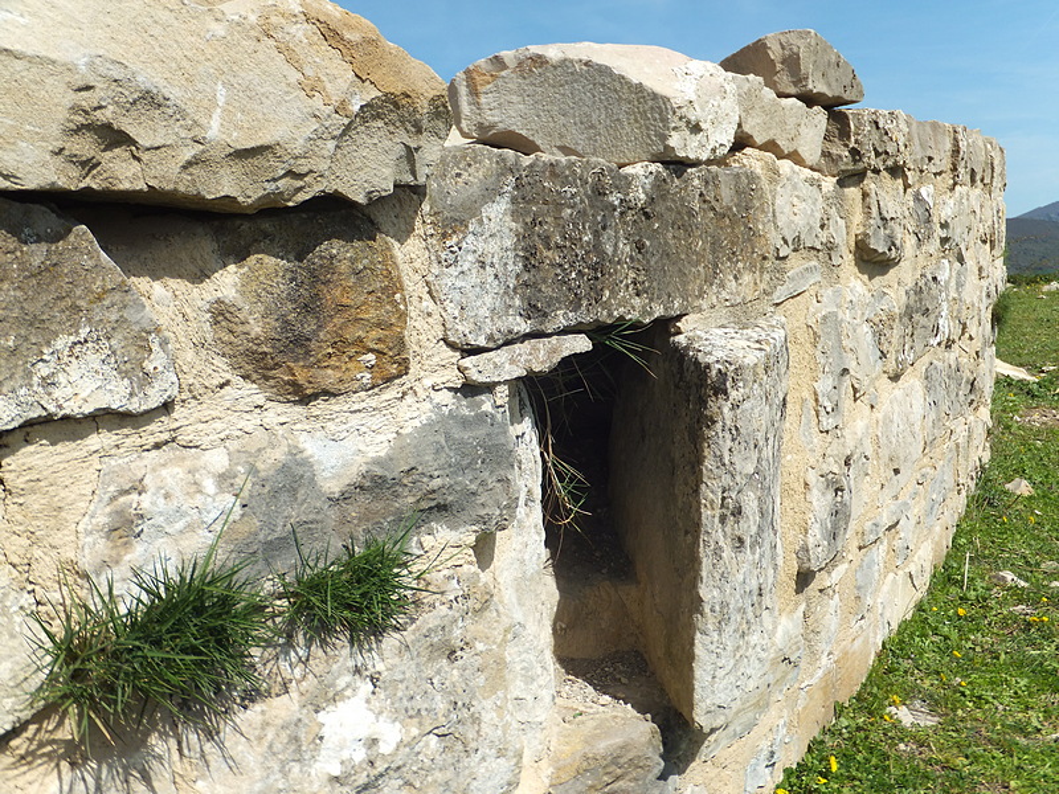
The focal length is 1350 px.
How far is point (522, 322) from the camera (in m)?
1.49
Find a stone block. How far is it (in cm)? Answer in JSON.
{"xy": [706, 518], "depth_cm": 170.8}
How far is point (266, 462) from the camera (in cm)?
131.2
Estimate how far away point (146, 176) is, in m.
1.20
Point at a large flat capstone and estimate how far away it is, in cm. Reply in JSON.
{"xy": [589, 241], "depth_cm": 155.0}
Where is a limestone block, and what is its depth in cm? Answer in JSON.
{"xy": [302, 490], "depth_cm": 133.4}
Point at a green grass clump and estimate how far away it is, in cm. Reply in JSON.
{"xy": [154, 649], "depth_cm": 121.3}
